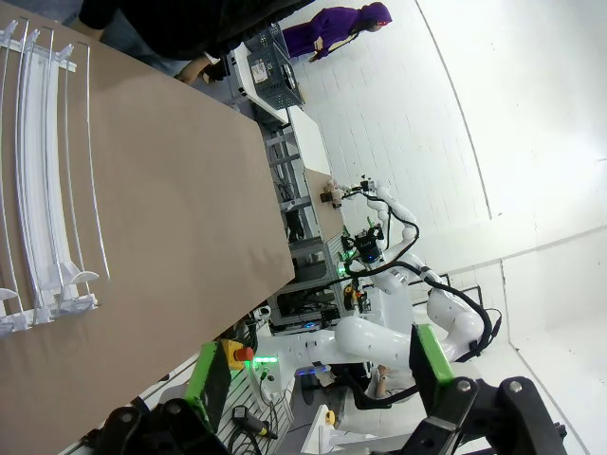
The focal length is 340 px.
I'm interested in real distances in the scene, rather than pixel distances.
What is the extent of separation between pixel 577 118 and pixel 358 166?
8.768 ft

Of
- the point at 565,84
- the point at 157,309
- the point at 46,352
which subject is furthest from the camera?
the point at 565,84

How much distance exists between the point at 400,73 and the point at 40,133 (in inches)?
147.32

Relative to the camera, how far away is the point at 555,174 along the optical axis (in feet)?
9.946

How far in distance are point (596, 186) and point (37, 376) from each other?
4.498 m

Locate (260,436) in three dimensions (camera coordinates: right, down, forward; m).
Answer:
(-0.136, 0.636, 0.943)

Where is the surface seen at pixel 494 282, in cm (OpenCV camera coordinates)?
(210.1, 53.9, 337.5)

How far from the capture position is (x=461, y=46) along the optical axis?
124.43 inches

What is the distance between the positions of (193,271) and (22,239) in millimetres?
371

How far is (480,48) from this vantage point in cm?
310.1

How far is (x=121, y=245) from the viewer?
1.587ft

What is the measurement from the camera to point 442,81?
3293 mm

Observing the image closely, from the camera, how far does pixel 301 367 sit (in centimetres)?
102.7

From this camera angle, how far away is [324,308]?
2806 millimetres

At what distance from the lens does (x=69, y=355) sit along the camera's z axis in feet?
1.111

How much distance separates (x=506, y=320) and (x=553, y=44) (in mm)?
3298

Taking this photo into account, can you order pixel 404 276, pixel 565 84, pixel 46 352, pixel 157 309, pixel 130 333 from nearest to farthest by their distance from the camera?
pixel 46 352
pixel 130 333
pixel 157 309
pixel 404 276
pixel 565 84

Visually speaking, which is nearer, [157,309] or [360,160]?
[157,309]

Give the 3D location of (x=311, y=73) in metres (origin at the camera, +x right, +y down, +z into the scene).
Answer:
(0.089, -1.836, 3.677)

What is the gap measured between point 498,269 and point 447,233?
72.5 centimetres

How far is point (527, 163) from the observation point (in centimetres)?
312.5

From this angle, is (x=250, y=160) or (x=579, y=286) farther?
(x=579, y=286)

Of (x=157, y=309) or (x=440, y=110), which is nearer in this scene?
(x=157, y=309)
